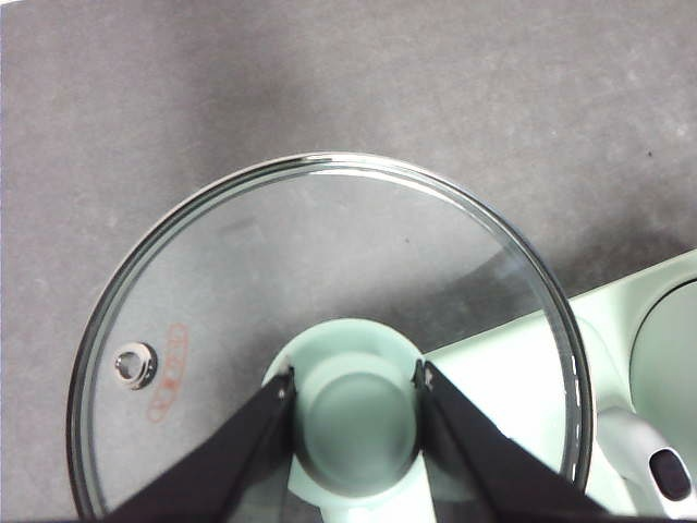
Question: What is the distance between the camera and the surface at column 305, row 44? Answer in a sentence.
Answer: The photo places the surface at column 305, row 44 at a depth of 16.4 in.

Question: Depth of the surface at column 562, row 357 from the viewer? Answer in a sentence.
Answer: The surface at column 562, row 357 is at a depth of 6.1 in.

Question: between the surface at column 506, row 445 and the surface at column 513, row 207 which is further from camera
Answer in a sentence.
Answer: Comparing the surface at column 513, row 207 and the surface at column 506, row 445, the more distant object is the surface at column 513, row 207.

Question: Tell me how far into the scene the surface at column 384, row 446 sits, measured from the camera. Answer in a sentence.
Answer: Seen from the camera, the surface at column 384, row 446 lies at a depth of 4.0 in.

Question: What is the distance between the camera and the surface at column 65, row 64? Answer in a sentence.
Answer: The photo places the surface at column 65, row 64 at a depth of 15.5 in.

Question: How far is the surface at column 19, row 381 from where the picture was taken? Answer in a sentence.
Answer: As far as I can tell, the surface at column 19, row 381 is 13.4 in from the camera.

